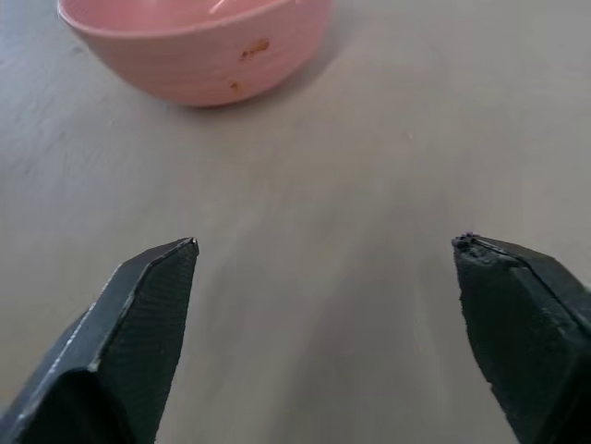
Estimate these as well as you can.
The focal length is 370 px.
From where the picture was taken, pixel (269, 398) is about 4 inches away.
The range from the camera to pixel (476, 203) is 5 inches.
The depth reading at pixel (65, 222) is 6 inches.
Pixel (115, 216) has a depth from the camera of 6 inches.
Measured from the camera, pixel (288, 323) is 4 inches away.
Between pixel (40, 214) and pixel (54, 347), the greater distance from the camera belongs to pixel (40, 214).
